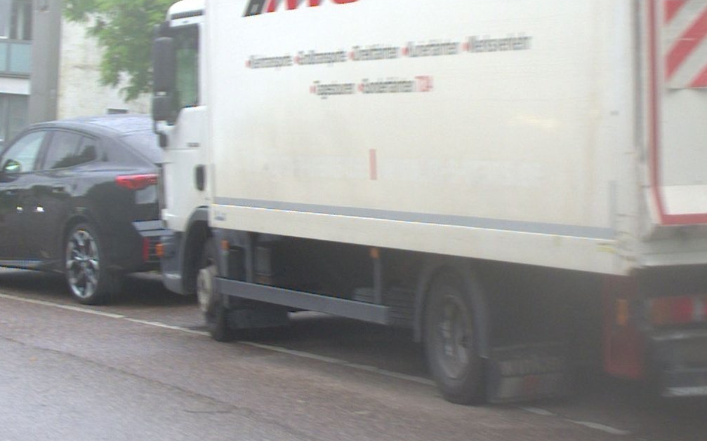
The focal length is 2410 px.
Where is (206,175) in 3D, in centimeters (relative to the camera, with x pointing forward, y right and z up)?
(1753, -107, 32)

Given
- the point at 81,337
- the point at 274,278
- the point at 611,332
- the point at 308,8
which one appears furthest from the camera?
the point at 81,337

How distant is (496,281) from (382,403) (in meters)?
1.17

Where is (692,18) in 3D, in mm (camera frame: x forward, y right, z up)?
(10826, 1518, 900)

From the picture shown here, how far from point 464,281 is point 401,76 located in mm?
1223

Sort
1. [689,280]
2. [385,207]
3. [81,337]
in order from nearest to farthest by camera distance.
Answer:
[689,280]
[385,207]
[81,337]

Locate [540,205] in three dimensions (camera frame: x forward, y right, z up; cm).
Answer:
(1195, 93, 7)

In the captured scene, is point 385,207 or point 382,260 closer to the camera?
point 385,207

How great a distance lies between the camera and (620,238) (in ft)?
36.7

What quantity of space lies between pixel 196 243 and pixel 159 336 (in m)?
0.86

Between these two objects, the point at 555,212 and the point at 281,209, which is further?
the point at 281,209

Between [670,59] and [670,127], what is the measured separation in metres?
0.30

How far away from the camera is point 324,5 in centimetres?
1460

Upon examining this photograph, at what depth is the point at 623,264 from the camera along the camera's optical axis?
36.6 feet

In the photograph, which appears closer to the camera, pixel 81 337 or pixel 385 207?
pixel 385 207

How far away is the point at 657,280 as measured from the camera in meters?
10.9

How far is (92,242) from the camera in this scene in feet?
67.7

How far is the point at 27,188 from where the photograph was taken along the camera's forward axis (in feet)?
71.5

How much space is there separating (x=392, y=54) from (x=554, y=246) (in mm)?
2492

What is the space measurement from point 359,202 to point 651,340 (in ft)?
9.07

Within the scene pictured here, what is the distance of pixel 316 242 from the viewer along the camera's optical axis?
16413 millimetres

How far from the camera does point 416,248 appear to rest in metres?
13.4

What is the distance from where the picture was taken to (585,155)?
11.5 metres
